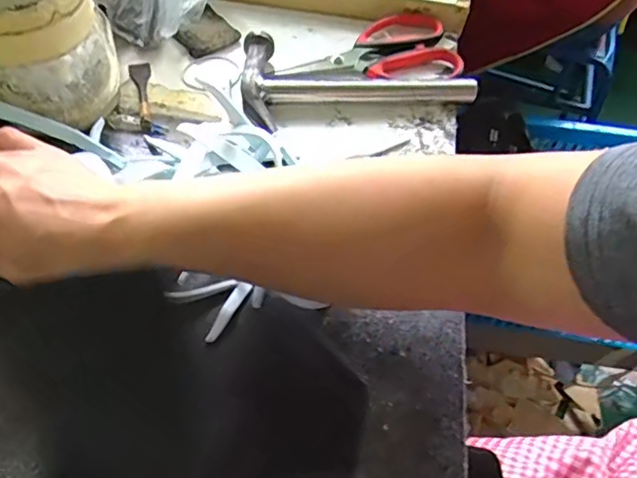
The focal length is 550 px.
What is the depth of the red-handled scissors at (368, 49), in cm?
54.3
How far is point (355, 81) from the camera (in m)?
0.509
